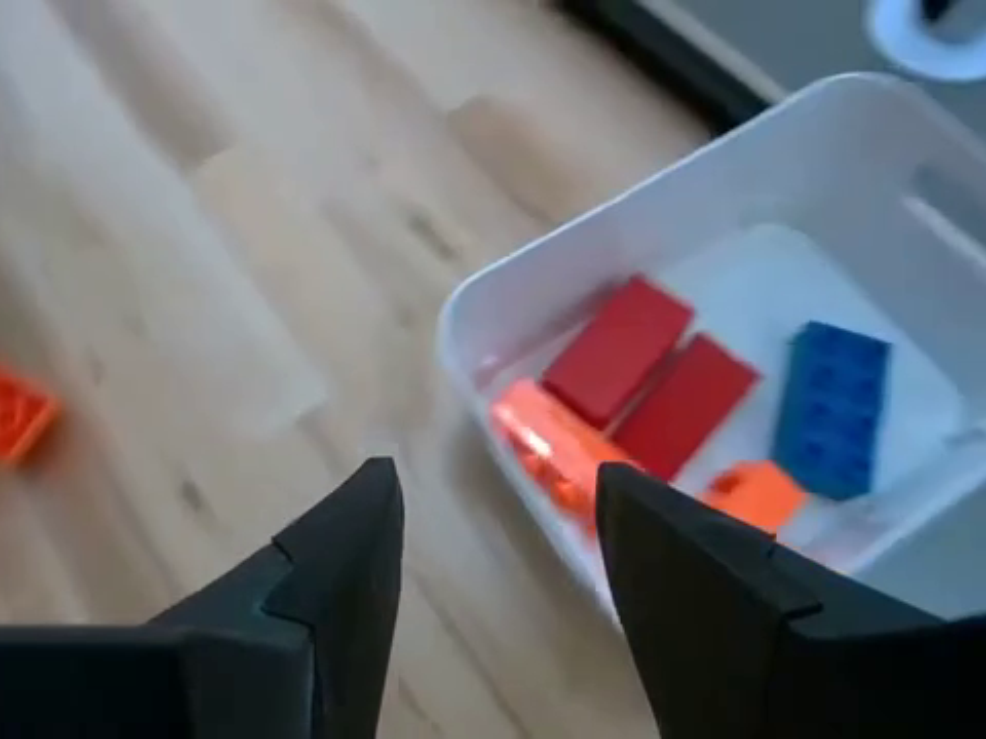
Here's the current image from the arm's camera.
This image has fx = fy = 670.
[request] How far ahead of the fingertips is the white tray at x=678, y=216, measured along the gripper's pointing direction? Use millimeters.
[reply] 169 millimeters
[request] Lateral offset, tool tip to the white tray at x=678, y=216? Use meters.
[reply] 0.080 meters to the right
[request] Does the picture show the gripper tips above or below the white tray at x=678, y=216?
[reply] below
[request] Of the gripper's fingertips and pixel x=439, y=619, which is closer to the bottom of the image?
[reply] pixel x=439, y=619
